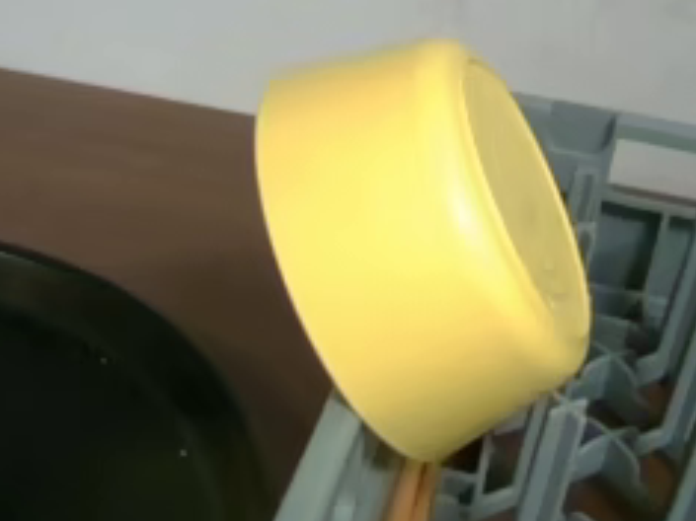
What distance is the point at (128, 368) from the camera at (cm)? That's 38.5 cm.
The point at (656, 161) is how far from the camera (cm)? About 50.4 cm.
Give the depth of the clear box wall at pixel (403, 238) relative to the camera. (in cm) This photo doesn't show any clear box wall.
Estimate the distance between the camera and the yellow bowl at pixel (425, 250). (in cm) 20.3 cm, roughly.
